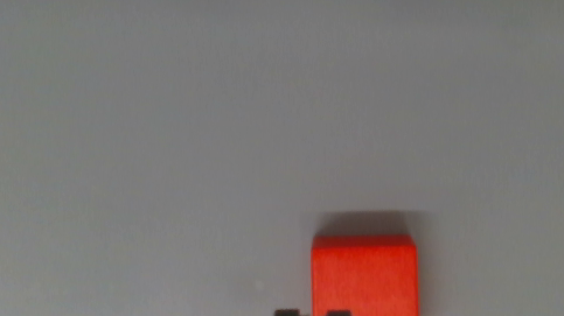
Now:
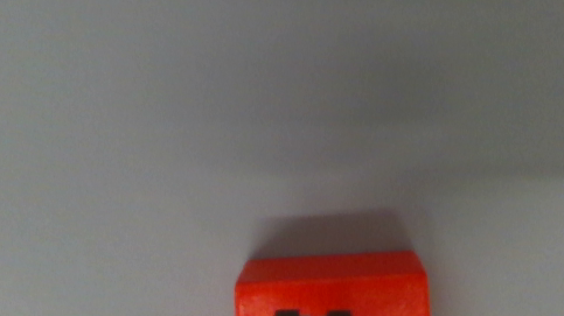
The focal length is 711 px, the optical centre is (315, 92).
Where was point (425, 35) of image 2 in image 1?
[420, 112]
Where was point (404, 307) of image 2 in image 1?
[403, 265]
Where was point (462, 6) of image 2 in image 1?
[442, 97]
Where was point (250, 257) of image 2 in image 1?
[316, 235]
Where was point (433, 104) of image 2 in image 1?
[424, 152]
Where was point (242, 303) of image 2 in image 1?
[314, 260]
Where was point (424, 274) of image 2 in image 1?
[415, 248]
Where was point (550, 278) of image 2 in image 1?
[487, 253]
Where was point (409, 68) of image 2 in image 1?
[410, 131]
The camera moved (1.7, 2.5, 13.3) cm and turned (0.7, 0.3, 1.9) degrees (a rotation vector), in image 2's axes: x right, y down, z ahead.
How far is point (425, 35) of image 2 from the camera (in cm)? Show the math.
Same point in image 1: (420, 112)
Lens distortion: small
With the camera's turn undone = (420, 112) rotated by (-0.7, -0.3, -1.9) degrees = (417, 117)
Shift in y = 117 − 35 = 82 px
Pixels from centre = 117 − 92 = 25 px
Depth = (focal length × move down − pixels from centre × move ahead) / shift = (711 × 2.5 − 25 × 13.3) / 82 = (1777.5 − 332.5) / 82 = 1445 / 82 = 17.6 cm
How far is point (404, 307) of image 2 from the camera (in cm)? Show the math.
Same point in image 1: (403, 265)
Lens distortion: small
With the camera's turn undone = (403, 265) rotated by (-0.7, -0.3, -1.9) degrees = (405, 271)
Shift in y = 271 − 307 = -36 px
Pixels from centre = 271 − 92 = 179 px
Depth = (focal length × move down − pixels from centre × move ahead) / shift = (711 × 2.5 − 179 × 13.3) / (-36) = (1777.5 − 2380.7) / (-36) = -603.2 / (-36) = 16.8 cm
